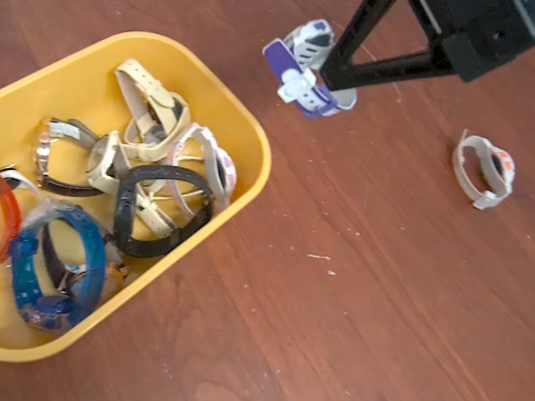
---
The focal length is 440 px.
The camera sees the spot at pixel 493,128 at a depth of 53 cm.
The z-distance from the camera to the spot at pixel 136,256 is 30 cm.
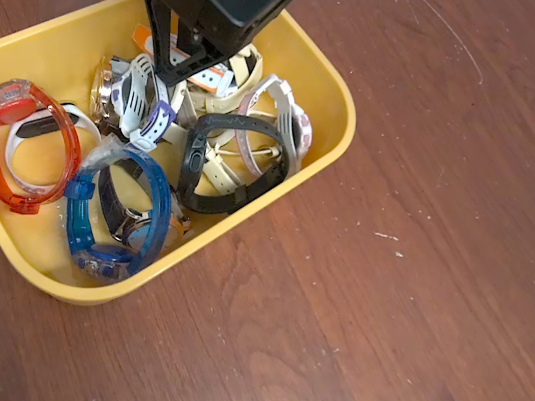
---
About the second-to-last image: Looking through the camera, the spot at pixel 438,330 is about 39 cm away.
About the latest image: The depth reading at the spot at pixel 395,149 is 41 cm.
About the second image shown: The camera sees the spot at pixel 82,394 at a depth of 23 cm.
